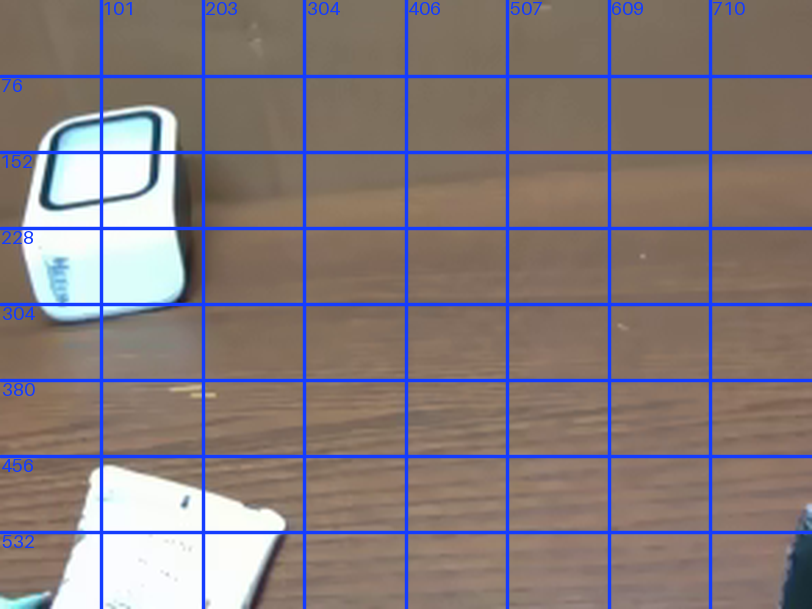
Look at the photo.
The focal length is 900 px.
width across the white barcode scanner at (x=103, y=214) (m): 0.094
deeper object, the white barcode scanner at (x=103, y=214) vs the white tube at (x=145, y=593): white barcode scanner
